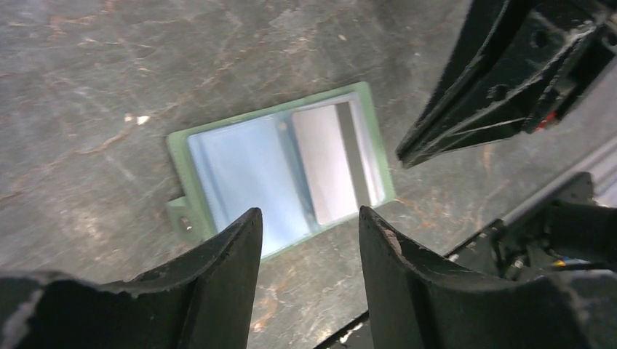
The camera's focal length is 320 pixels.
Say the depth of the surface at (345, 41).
approx. 25.7 centimeters

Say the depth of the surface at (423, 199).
approx. 29.8 centimeters

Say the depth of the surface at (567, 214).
approx. 34.9 centimeters

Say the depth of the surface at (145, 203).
approx. 19.9 centimeters

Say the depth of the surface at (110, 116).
approx. 18.9 centimeters

